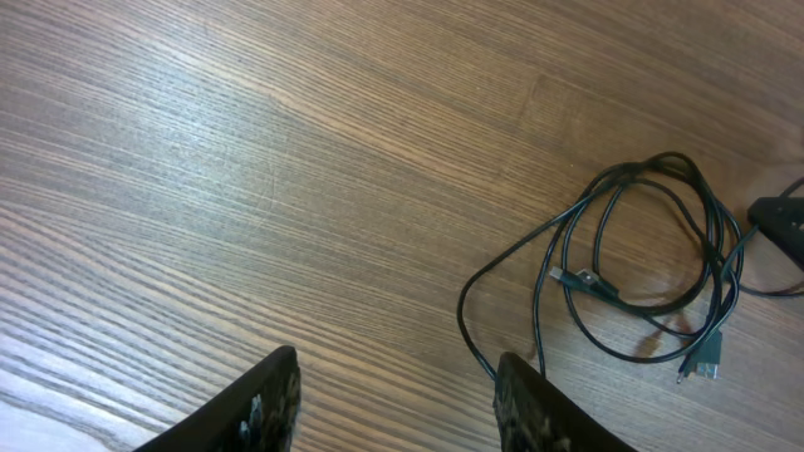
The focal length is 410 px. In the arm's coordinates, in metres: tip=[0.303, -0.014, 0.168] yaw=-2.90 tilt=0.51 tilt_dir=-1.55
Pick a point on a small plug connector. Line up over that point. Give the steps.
Small plug connector: at (701, 362)
Where the gripper would land: (368, 286)
Gap right in the image ≈ 0.255 m
Gap up in the image ≈ -0.059 m
Image right, in the arm's axes = (cos(yaw), sin(yaw)) = (cos(-2.90), sin(-2.90)) = (-0.971, -0.239)
Image up, in the arm's axes = (-sin(yaw), cos(yaw)) = (0.239, -0.971)
Move = gap right * image right + gap up * image up = 0.255 * (-0.971, -0.239) + (-0.059) * (0.239, -0.971) = (-0.262, -0.004) m
New position = tip + move = (0.303, -0.014) + (-0.262, -0.004) = (0.041, -0.018) m
Distance to move = sqrt((-0.262)^2 + (-0.004)^2) = 0.262 m
Lined up to begin with (within 0.02 m)? 0.262 >= 0.02, so no
